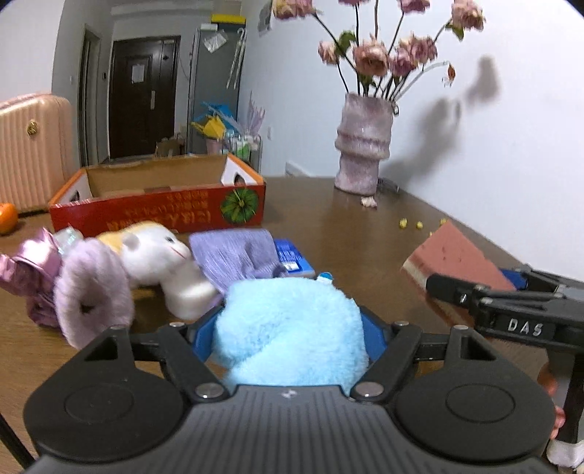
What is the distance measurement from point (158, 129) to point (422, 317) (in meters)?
4.747

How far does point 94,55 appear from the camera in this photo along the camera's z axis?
7.549 ft

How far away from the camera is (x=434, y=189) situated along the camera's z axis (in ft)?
2.131

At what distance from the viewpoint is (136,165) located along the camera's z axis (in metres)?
0.476

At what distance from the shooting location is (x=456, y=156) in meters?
0.564

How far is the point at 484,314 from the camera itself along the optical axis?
0.119 meters

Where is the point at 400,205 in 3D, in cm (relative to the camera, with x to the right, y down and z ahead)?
(26.2, -9.4, 61.1)

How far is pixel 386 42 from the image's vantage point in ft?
2.242

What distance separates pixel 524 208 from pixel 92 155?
13.695ft

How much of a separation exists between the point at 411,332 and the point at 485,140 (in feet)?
2.013

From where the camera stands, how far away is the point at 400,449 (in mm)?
38

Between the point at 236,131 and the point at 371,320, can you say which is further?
the point at 236,131

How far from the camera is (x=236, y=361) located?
10.5 cm

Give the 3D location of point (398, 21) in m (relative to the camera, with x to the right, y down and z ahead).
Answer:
(0.347, -0.723, 0.610)

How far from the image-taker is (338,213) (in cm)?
50.4

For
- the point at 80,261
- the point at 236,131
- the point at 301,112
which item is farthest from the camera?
the point at 236,131

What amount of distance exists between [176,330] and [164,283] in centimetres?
15.0

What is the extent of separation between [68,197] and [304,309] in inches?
16.82

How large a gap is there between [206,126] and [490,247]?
252.5 centimetres

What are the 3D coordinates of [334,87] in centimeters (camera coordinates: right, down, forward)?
(18.8, -68.5, 104.1)

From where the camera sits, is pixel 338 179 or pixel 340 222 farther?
pixel 338 179

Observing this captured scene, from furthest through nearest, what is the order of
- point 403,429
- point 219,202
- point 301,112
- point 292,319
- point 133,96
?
point 133,96, point 301,112, point 219,202, point 292,319, point 403,429

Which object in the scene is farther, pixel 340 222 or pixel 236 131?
pixel 236 131
